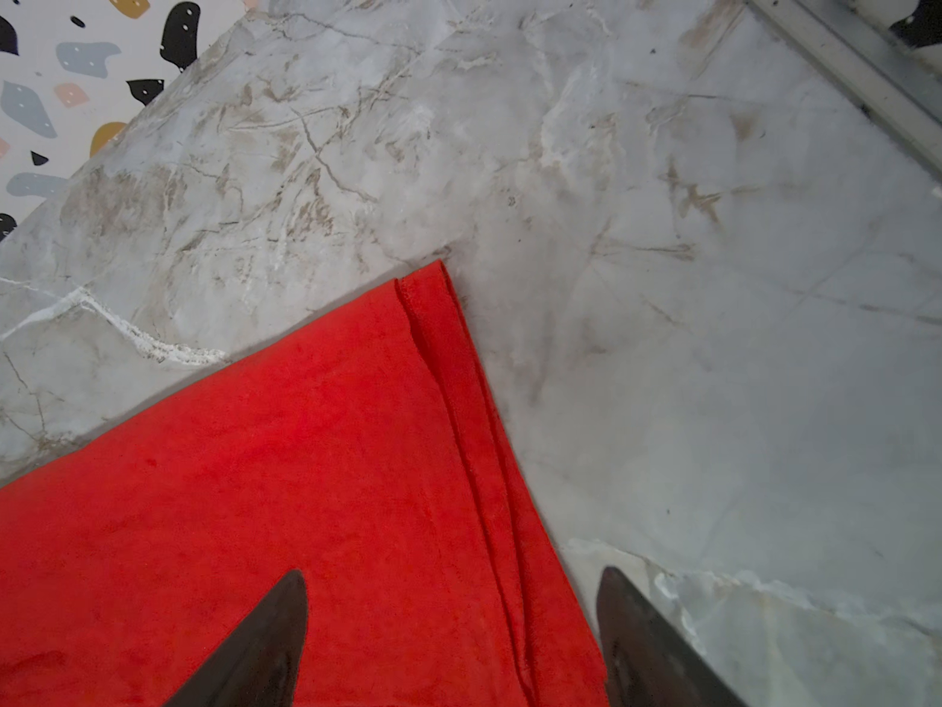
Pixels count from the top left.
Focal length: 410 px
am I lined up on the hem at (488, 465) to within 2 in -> Yes.
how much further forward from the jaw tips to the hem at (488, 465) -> 2.8 in.
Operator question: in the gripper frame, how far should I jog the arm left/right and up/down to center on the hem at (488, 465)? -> Right 0.7 in, down 1.0 in.
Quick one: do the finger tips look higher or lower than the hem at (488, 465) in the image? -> Lower.
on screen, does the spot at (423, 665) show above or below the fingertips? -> Below.
